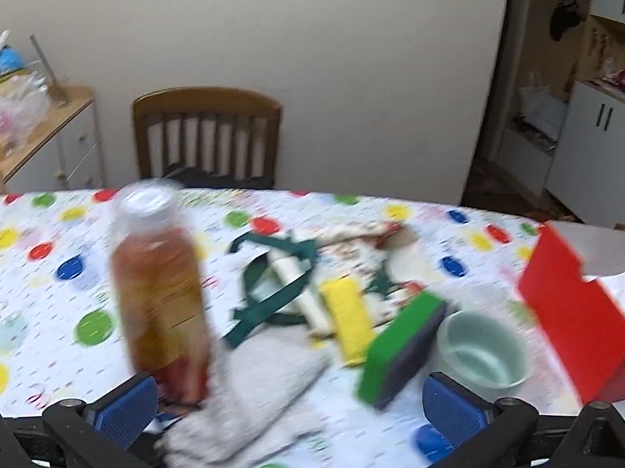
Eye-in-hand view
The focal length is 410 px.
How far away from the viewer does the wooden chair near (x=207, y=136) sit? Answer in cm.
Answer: 120.3 cm.
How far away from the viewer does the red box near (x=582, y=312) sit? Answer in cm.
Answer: 36.9 cm.
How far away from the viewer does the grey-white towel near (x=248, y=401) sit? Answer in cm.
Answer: 31.4 cm.
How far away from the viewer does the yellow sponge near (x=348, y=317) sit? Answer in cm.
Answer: 39.8 cm.
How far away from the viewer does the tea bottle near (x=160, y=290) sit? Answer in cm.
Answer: 25.0 cm.
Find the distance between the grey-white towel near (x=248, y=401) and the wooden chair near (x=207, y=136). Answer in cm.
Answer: 106.1 cm.
